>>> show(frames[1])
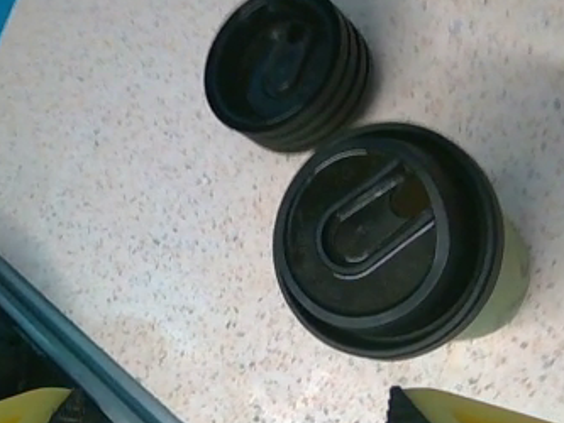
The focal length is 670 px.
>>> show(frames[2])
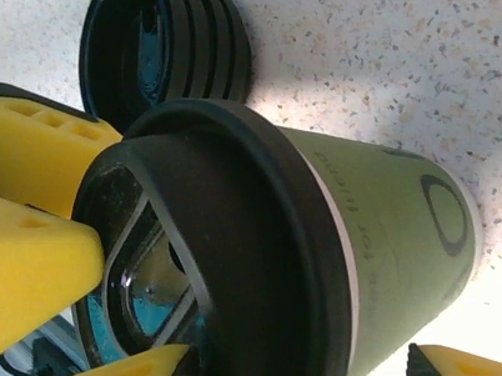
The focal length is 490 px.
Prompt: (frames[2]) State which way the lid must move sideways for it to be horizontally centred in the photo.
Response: right

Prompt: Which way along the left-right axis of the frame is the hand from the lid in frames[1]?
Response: left

